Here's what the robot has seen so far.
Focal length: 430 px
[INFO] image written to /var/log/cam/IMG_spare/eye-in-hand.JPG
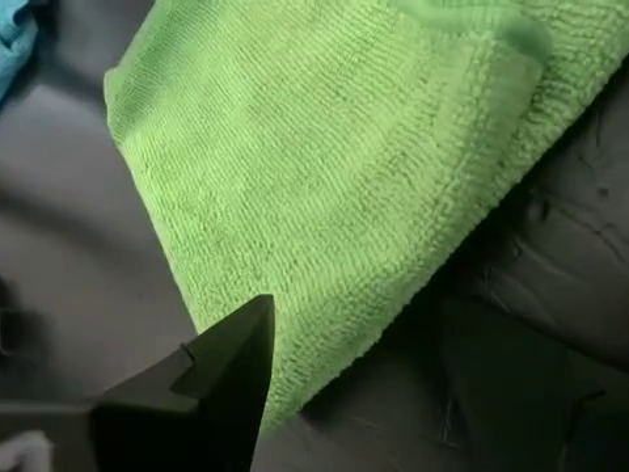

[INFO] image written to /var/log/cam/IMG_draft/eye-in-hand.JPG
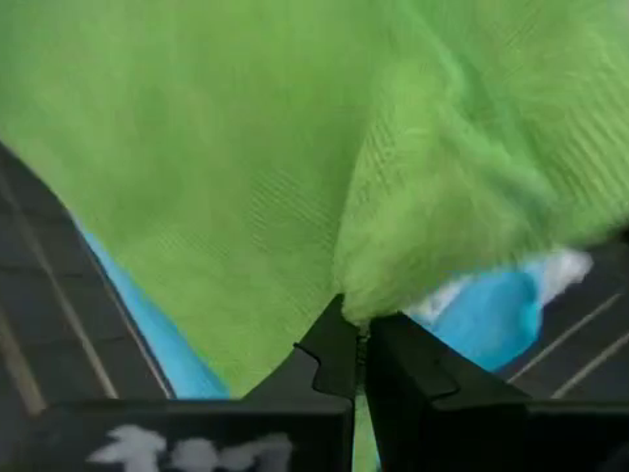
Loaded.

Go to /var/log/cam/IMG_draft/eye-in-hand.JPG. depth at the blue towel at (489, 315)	19.6 cm
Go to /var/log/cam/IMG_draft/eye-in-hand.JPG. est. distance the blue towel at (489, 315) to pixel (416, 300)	11.8 cm
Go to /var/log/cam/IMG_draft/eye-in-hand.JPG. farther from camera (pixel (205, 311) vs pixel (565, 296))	pixel (565, 296)
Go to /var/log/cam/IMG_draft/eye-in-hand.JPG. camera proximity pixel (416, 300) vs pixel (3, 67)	pixel (416, 300)
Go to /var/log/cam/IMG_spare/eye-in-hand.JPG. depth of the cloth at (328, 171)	12.9 cm
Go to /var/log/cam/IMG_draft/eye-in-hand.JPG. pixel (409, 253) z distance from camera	9.5 cm
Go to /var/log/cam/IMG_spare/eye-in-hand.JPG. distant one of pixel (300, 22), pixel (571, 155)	pixel (300, 22)
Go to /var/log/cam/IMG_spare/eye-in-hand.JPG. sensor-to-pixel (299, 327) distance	11.8 cm
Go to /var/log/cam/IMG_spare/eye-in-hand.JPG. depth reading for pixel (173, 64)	19.5 cm
